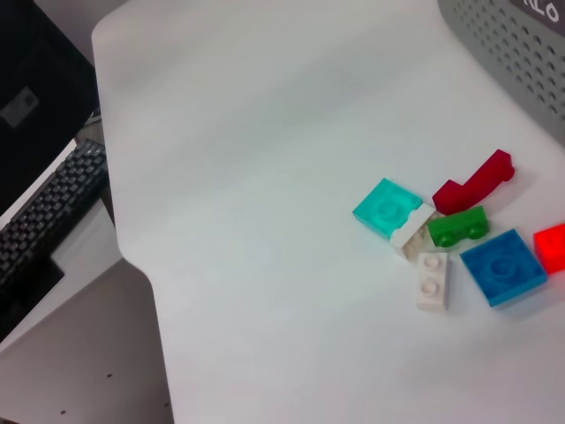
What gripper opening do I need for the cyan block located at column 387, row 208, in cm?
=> Close to 3.4 centimetres.
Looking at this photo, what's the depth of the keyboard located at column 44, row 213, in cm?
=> Maybe 83.8 centimetres.
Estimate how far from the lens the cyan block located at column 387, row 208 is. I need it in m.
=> Roughly 0.335 metres from the viewpoint.
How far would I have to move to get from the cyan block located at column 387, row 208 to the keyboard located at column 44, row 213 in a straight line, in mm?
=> Roughly 668 millimetres.
